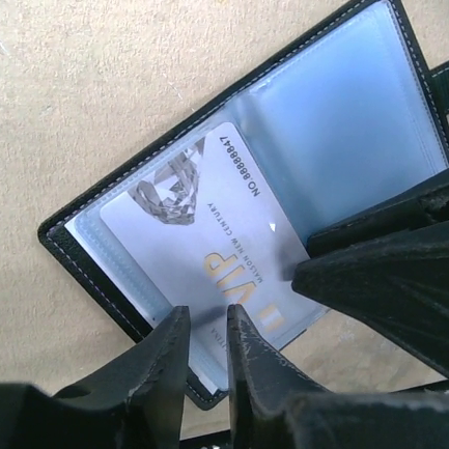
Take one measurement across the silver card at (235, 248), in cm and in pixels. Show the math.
Actual size ≈ 5.4 cm
Edge pixels: (162, 292), (286, 218)
Apparent size = √((286 - 162)² + (292 - 218)²) = 144 px
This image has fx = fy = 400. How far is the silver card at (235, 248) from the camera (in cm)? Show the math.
Depth = focal length × actual size / apparent size = 400 × 5.4 / 144 = 15.0 cm
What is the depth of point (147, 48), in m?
0.133
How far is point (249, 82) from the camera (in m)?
0.143
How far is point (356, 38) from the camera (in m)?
0.148
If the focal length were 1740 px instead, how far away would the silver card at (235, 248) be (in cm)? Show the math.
Depth = focal length × actual size / apparent size = 1740 × 5.4 / 144 = 65.2 cm
